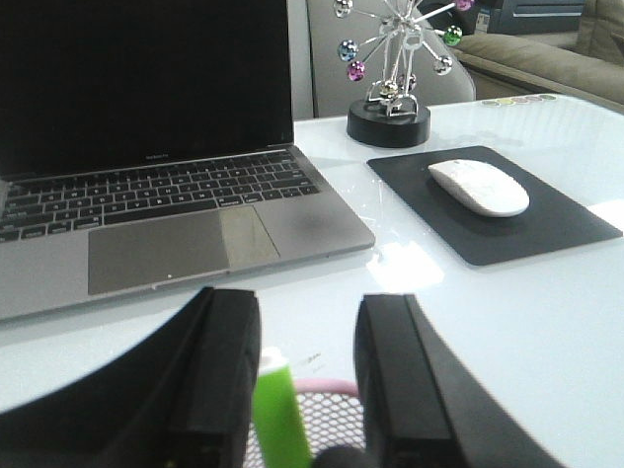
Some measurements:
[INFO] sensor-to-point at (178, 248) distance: 15in
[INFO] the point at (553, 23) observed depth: 66in
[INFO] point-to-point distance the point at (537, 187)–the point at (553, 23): 58in
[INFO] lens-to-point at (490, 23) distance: 64in
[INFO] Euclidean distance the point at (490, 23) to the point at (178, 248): 63in
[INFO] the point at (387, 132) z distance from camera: 23in
